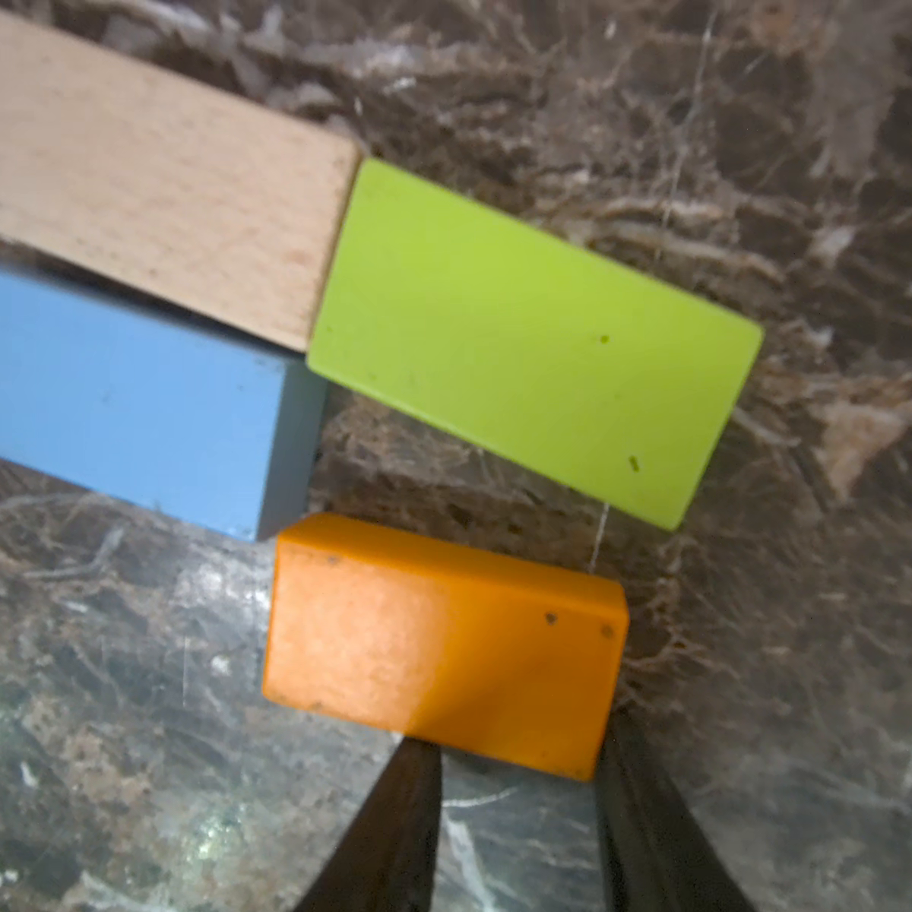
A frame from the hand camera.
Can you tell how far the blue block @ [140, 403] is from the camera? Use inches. About 3.2 in.
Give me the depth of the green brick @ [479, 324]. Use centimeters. About 7.3 cm.
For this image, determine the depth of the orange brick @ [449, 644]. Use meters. About 0.082 m.
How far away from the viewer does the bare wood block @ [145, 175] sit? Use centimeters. About 7.5 cm.
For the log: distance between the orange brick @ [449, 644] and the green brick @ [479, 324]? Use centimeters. About 4.7 cm.
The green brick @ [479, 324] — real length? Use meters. About 0.060 m.
